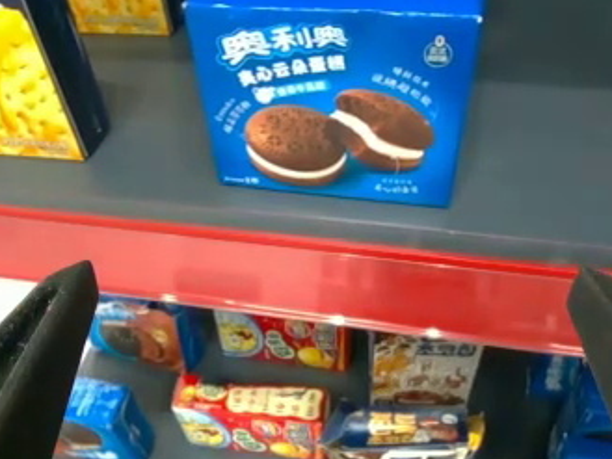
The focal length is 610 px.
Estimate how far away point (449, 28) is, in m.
0.190
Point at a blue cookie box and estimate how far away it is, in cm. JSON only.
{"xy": [382, 17], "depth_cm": 19.2}
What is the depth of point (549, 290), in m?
0.230
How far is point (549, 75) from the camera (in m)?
0.313
